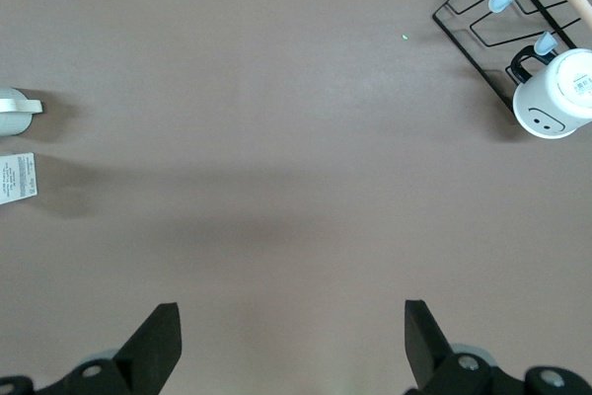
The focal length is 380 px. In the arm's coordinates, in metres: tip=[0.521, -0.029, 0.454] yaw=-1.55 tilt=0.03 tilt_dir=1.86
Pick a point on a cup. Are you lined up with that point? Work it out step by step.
Cup: pixel (577, 88)
Spot straight below the gripper: (318, 170)
Gap right in the image ~ 0.305 m
Gap up in the image ~ 0.115 m
Image right, in the arm's axes = (cos(yaw), sin(yaw)) = (cos(-1.55), sin(-1.55)) = (0.021, -1.000)
Image up, in the arm's axes = (-sin(yaw), cos(yaw)) = (1.000, 0.021)
Move = gap right * image right + gap up * image up = 0.305 * (0.021, -1.000) + 0.115 * (1.000, 0.021) = (0.121, -0.303) m
New position = tip + move = (0.521, -0.029) + (0.121, -0.303) = (0.642, -0.332) m
Distance to move = sqrt(0.121**2 + (-0.303)**2) = 0.326 m
Lined up (within 0.02 m)? 0.326 >= 0.02, so no
